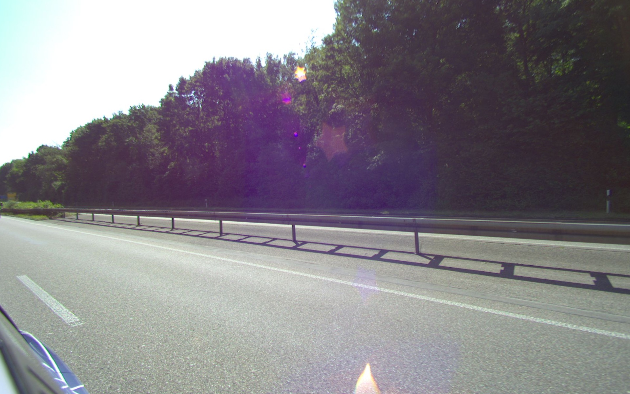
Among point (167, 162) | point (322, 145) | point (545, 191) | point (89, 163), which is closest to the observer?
point (545, 191)

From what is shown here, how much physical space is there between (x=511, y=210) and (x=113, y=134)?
67423mm

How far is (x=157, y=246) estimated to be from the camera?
10843 millimetres

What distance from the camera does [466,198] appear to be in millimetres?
21267

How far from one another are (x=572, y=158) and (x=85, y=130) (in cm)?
8402

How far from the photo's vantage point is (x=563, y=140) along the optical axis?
18.0m

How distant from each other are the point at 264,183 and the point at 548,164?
80.6 feet

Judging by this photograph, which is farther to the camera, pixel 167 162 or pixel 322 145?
pixel 167 162

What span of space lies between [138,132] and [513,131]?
5451 centimetres

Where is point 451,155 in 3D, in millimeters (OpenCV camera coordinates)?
(9436, -2591, 21823)

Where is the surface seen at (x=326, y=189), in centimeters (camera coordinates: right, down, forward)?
(151, -55, 2899)

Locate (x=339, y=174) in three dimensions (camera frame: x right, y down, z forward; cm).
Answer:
(248, -176, 2781)

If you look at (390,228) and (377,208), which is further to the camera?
(377,208)

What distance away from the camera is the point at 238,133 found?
4434cm

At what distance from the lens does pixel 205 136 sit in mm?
42762

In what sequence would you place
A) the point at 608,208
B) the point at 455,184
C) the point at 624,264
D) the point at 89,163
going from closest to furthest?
the point at 624,264
the point at 608,208
the point at 455,184
the point at 89,163

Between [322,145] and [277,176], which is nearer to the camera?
[322,145]

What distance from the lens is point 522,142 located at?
2141 centimetres

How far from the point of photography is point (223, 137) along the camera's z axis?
48.1 metres

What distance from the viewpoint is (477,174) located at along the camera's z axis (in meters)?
20.7

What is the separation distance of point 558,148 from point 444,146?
6194 millimetres

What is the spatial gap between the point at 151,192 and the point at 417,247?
2029 inches

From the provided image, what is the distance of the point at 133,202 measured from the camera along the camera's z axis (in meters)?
57.4
